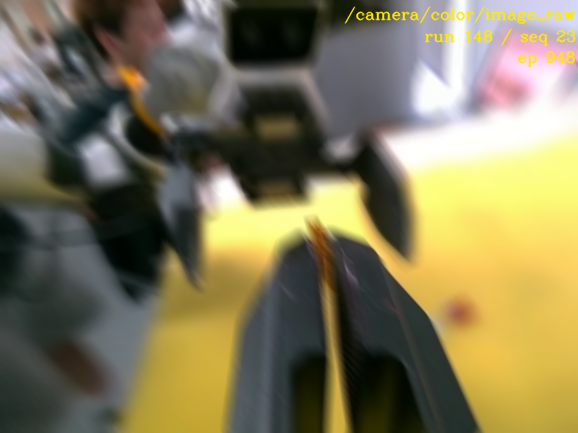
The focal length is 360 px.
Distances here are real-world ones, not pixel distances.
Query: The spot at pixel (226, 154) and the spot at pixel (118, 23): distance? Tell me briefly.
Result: It's about 0.855 m.
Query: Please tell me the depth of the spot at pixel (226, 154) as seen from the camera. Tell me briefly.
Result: Estimated at 0.178 m.
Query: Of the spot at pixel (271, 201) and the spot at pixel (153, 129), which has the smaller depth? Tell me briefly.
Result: That's the spot at pixel (271, 201).
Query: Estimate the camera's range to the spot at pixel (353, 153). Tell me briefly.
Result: Its depth is about 0.191 m.
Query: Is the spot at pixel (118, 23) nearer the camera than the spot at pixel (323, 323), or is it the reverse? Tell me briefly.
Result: The spot at pixel (323, 323) is nearer the lens.
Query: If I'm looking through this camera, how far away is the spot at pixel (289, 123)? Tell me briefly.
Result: 0.175 m.
